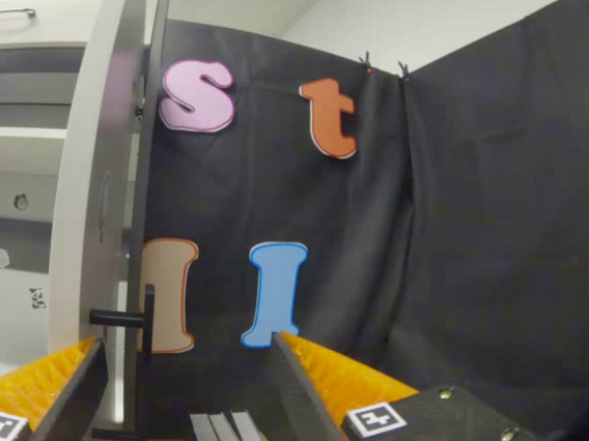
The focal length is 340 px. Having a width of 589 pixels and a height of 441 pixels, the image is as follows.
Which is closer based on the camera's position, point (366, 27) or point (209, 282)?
point (209, 282)

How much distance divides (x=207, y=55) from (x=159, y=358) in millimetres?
890

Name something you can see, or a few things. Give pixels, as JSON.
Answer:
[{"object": "black bar handle", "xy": [130, 320]}]

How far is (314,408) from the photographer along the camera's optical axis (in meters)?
0.092

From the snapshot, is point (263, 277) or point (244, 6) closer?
point (263, 277)

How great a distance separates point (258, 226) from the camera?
77.0 centimetres

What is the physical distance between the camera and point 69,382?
0.086 metres

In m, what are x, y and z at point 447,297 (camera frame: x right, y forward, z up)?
(0.386, 0.733, -0.207)

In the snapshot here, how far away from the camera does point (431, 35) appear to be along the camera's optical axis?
870mm

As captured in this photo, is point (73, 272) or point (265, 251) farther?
point (265, 251)

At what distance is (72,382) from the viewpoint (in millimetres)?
87

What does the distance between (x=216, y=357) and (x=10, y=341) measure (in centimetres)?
48.7

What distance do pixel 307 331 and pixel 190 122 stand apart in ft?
2.142

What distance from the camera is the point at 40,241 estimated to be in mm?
537

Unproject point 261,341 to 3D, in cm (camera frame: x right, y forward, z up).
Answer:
(-6.2, 76.6, -33.5)

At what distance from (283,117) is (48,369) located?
0.817m

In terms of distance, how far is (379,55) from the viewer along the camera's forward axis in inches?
42.66

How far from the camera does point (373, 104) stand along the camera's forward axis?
0.918 meters
